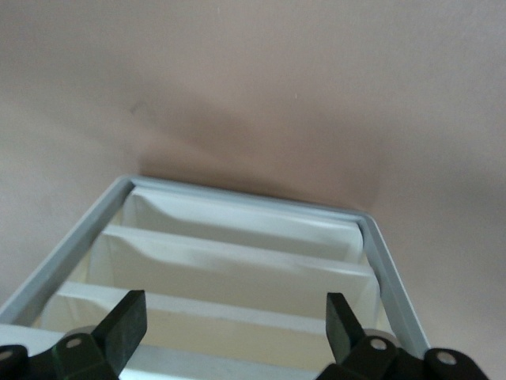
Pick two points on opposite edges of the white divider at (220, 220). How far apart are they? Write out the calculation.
Real span ≈ 25.2 cm
Opposite edges: (124, 205), (362, 243)
Span in pixels = sqrt((362 - 124)^2 + (243 - 205)^2) = 241 px
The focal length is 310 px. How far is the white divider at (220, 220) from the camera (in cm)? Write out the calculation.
Depth = focal length * real span / span in pixels = 310 * 25.2 / 241 = 32.4 cm
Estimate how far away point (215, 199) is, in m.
0.334
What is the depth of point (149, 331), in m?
0.227
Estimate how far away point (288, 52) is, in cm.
26.6
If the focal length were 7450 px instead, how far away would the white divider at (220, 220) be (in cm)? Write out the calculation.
Depth = focal length * real span / span in pixels = 7450 * 25.2 / 241 = 779.0 cm
